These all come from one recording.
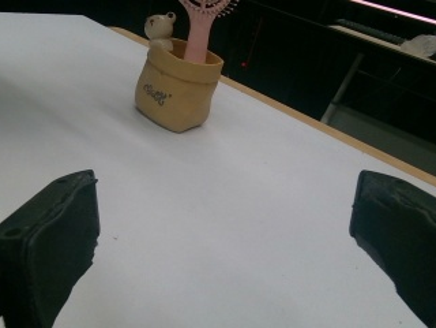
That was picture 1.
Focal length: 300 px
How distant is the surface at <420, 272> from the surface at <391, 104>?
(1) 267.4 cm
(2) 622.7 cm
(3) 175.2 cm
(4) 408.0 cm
(3) 175.2 cm
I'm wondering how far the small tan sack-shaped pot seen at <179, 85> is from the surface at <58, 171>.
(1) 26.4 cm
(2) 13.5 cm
(2) 13.5 cm
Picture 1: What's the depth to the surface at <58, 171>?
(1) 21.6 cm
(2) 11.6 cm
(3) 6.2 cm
(1) 21.6 cm
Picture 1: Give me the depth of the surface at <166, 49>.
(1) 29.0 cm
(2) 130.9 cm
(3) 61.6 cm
(1) 29.0 cm
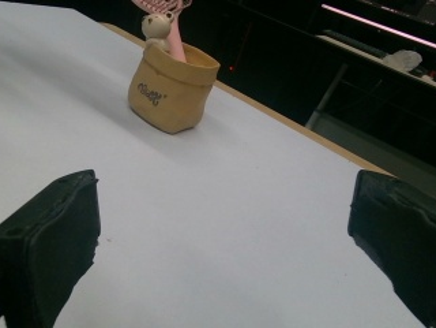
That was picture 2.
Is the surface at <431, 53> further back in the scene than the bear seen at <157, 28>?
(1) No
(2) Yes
(2) Yes
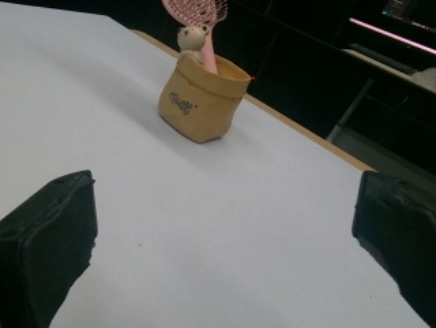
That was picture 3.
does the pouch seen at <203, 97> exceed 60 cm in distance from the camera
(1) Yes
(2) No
(2) No
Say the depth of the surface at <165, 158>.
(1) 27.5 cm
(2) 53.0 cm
(1) 27.5 cm
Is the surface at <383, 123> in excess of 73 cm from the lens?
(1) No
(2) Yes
(2) Yes
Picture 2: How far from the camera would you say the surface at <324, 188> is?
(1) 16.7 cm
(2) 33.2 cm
(2) 33.2 cm
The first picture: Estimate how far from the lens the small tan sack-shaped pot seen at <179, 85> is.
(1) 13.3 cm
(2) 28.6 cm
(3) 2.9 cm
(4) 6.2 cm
(2) 28.6 cm
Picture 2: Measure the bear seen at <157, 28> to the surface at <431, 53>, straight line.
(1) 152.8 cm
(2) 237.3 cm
(1) 152.8 cm
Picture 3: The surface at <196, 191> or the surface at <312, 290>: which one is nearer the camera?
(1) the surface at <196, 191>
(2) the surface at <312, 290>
(2) the surface at <312, 290>
